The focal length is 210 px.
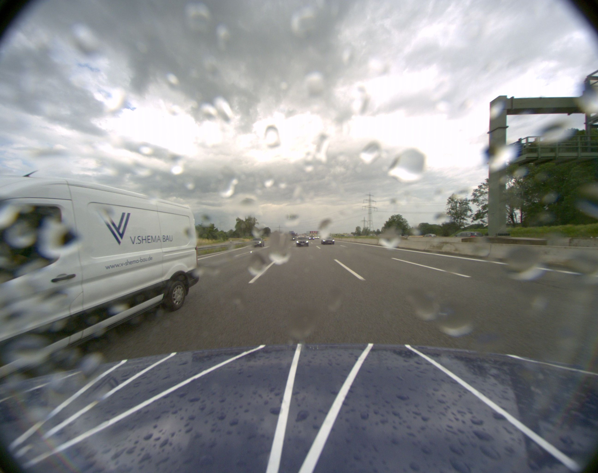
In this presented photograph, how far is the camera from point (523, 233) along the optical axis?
4683 cm

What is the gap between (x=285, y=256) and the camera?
1677cm

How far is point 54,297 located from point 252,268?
8.90 metres

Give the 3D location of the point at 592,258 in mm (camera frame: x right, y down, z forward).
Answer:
(10539, 709, 7566)

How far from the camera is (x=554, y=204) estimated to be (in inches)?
2522

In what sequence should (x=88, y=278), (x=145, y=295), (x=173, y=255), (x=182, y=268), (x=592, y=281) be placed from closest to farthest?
(x=88, y=278), (x=145, y=295), (x=173, y=255), (x=182, y=268), (x=592, y=281)

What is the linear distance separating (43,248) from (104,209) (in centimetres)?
80

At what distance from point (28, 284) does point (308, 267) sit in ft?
31.1

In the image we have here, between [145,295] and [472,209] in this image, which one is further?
[472,209]

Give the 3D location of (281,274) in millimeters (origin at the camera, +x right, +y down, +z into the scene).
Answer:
(-818, 1551, 9127)

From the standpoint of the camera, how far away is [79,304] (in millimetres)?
2563

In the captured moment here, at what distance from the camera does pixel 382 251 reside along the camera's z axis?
60.6 ft

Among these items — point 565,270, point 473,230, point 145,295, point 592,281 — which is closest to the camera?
point 145,295

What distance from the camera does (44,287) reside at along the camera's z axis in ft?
7.40

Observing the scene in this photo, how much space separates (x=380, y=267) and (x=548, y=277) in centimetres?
555

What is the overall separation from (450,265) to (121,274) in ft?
41.7

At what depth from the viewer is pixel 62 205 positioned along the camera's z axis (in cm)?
250

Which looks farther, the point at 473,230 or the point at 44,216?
the point at 473,230

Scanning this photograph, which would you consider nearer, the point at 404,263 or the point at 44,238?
the point at 44,238

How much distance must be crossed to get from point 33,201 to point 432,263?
42.7 ft

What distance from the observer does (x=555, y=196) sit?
67.6m

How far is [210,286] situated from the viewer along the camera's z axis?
7.37 metres

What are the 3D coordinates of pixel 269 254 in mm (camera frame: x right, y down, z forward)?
(-2929, 1446, 19928)
